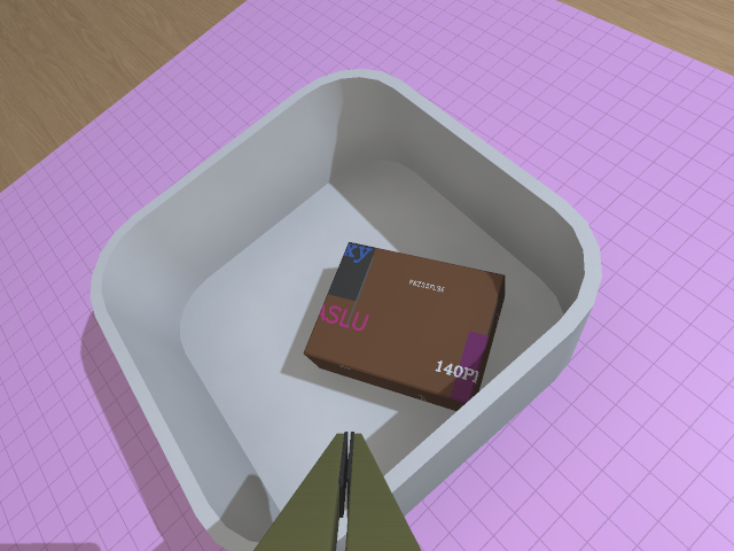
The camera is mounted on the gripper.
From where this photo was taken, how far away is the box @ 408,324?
22.2cm
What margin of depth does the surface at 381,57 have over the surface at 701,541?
15.1cm
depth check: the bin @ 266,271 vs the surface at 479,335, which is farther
The bin @ 266,271
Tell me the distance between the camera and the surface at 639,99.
27.9cm
